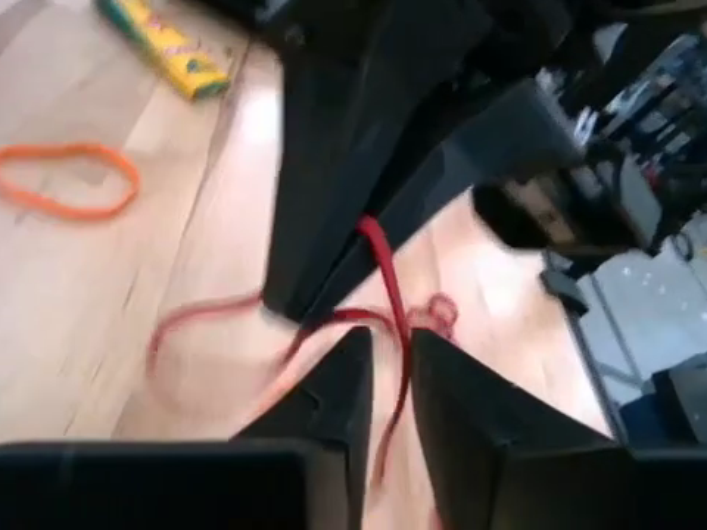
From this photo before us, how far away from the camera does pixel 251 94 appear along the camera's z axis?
0.379 metres

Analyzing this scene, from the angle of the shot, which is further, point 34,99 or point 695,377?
point 695,377

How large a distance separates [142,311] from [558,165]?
18.1 centimetres

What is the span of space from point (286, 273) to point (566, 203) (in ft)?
0.336

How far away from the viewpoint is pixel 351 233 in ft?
0.352

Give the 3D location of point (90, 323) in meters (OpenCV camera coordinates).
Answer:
(-0.111, 0.025, 0.199)

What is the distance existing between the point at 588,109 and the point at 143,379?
0.512 meters

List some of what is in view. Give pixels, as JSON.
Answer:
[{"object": "thin red rubber band", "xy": [388, 273]}]

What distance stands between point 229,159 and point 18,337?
0.172 metres

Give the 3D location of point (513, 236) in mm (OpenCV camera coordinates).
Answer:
(63, -11, 189)

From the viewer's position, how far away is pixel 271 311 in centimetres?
10.4

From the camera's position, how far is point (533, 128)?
11.8cm

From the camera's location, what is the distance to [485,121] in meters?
0.113

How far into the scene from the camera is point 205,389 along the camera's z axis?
20.9cm

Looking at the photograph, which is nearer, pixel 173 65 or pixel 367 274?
pixel 367 274

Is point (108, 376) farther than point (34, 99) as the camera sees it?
No

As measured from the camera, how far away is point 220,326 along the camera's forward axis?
0.763ft

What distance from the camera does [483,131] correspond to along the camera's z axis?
11.4 centimetres
